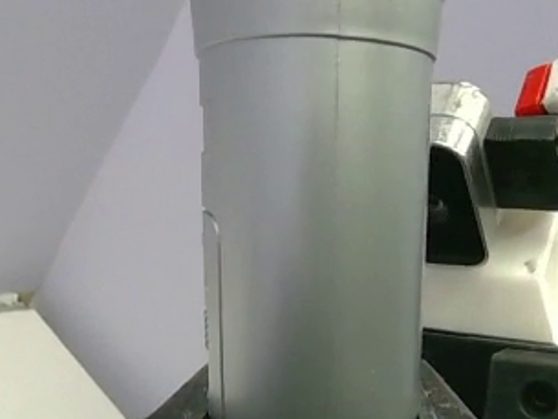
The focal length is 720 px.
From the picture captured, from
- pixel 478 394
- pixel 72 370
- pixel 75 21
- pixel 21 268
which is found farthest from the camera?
pixel 21 268

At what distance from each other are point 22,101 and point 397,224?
2.343ft

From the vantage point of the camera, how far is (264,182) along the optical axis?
98mm

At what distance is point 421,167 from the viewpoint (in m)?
0.104

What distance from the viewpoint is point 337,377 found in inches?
3.80

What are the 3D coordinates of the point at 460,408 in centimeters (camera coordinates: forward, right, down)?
(10.8, 2.8, 3.1)

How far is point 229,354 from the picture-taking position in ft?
0.338

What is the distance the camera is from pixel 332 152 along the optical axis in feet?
0.313

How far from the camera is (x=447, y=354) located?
16.2cm

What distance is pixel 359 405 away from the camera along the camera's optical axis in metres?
0.097

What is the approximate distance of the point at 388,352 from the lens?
0.099 meters

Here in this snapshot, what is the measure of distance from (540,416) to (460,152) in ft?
0.191

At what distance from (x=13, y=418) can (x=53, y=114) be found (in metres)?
0.317

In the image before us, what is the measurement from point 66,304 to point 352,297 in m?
0.884

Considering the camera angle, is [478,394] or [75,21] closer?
[478,394]

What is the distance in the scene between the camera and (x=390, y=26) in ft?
0.314

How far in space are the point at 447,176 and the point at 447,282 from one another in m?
0.033

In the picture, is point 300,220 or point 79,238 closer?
point 300,220

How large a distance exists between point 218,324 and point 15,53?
26.34 inches

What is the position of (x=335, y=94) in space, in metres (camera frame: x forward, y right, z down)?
(0.095, 0.008, -0.015)

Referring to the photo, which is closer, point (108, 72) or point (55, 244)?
point (108, 72)

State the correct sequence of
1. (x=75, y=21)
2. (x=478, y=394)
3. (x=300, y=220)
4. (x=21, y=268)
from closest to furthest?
1. (x=300, y=220)
2. (x=478, y=394)
3. (x=75, y=21)
4. (x=21, y=268)

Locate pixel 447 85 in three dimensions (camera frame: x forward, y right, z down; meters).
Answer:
(0.164, 0.038, -0.028)
